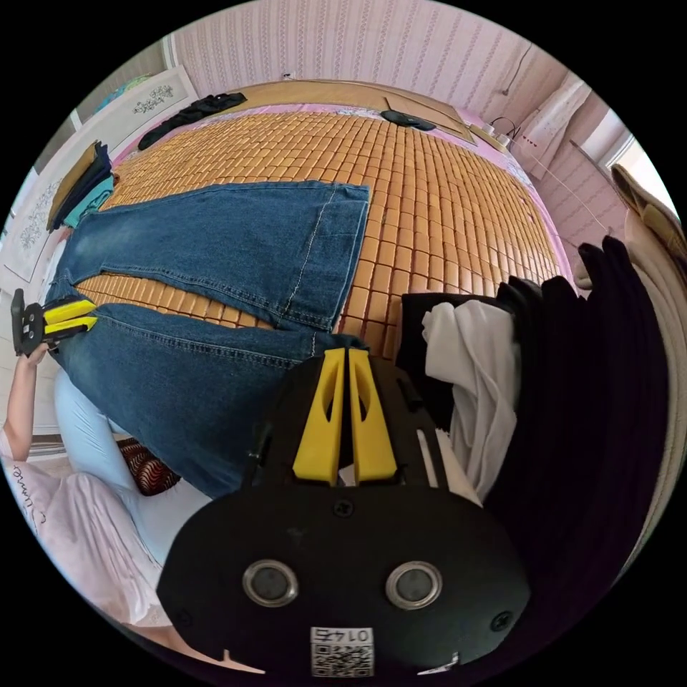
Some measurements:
When the spot at pixel <381, 416> and the spot at pixel <432, 288> are compared by camera distance, the farther is the spot at pixel <432, 288>.
In the real scene, the spot at pixel <494, 286> and the spot at pixel <459, 325> are separated by 24 centimeters, point to point.
Measured from the camera, the spot at pixel <494, 286> is 26 centimeters away.
The spot at pixel <218, 216> sits 24 centimeters from the camera.
Measured from the camera, the closer of the spot at pixel <320, 202> and the spot at pixel <459, 325> is the spot at pixel <459, 325>.
The spot at pixel <320, 202> lies at a distance from the spot at pixel <381, 416> of about 31 centimeters.
